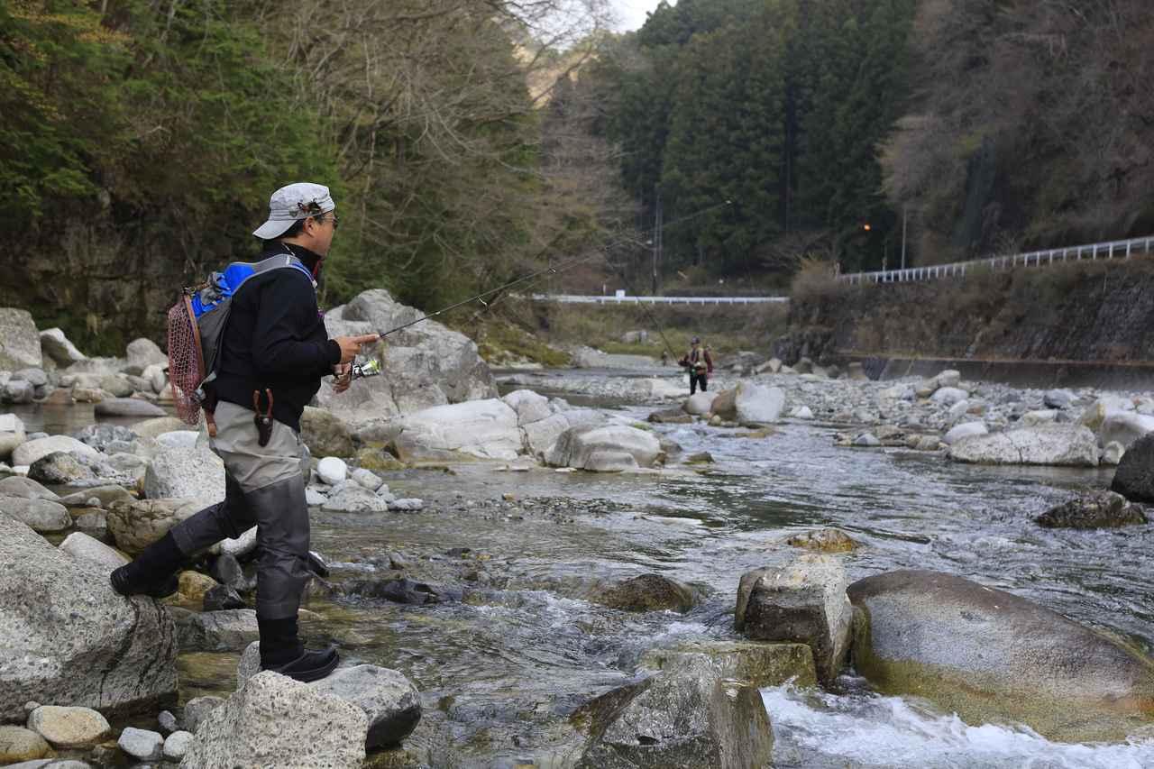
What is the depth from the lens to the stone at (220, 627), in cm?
493.0
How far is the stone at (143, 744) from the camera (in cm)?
372.5
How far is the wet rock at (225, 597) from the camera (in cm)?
542.6
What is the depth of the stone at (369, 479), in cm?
986.7
